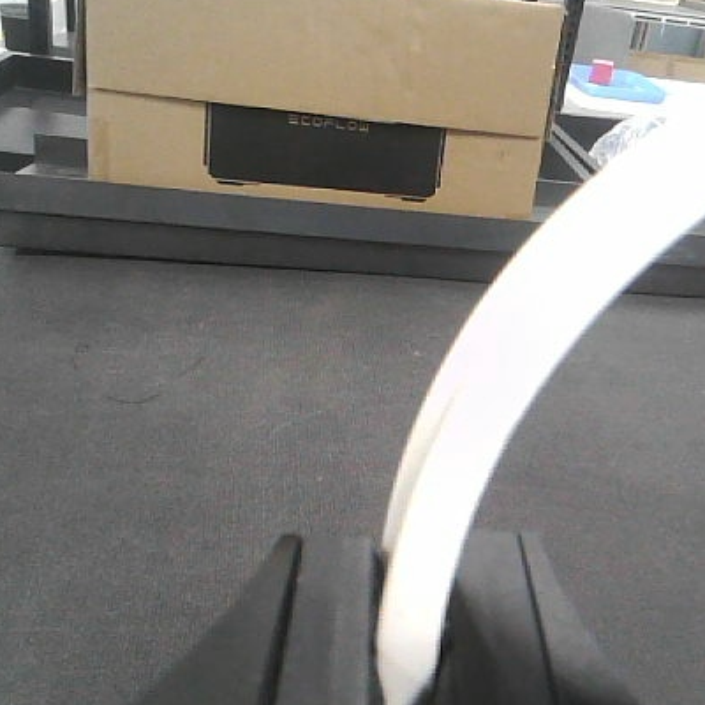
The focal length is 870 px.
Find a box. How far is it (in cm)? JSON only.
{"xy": [289, 83], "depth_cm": 83.7}
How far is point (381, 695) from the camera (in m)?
0.086
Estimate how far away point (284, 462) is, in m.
0.620
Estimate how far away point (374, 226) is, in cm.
88.7
